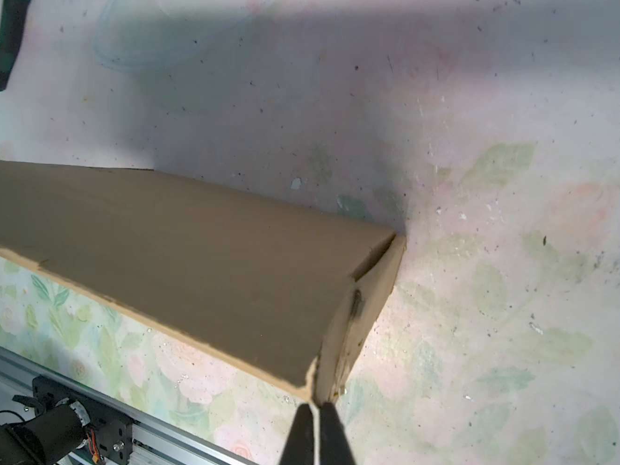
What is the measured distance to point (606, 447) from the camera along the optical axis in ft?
0.781

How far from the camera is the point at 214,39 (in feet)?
1.039

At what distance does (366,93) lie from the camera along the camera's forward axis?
271mm

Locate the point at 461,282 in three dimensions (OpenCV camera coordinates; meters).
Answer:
(0.126, 0.040, 0.262)

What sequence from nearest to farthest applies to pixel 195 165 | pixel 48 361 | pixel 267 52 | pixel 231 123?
pixel 267 52 < pixel 231 123 < pixel 195 165 < pixel 48 361

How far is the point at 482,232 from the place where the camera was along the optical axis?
0.252 meters

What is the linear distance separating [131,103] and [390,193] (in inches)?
12.09

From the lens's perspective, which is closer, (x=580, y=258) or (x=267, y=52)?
(x=580, y=258)

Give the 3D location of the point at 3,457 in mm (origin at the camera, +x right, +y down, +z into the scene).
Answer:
(-350, 239, 356)

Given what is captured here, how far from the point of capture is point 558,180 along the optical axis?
23.0cm

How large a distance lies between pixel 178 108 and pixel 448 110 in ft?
0.881

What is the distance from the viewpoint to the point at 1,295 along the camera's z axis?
20.21 inches

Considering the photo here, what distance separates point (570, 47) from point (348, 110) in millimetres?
158

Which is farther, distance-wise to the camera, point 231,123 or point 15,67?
point 15,67

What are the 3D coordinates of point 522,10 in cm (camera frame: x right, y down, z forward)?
(15.1, -14.8, 22.7)

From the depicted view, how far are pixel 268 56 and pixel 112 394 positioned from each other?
46.2cm

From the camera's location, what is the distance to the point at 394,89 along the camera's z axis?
263mm

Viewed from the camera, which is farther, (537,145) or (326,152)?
(326,152)

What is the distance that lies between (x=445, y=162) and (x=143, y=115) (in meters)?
0.324

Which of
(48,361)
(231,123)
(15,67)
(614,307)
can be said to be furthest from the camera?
(48,361)

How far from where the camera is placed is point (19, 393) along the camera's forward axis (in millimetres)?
525

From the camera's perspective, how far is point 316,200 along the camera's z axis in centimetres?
29.8

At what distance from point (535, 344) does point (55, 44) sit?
0.596 meters
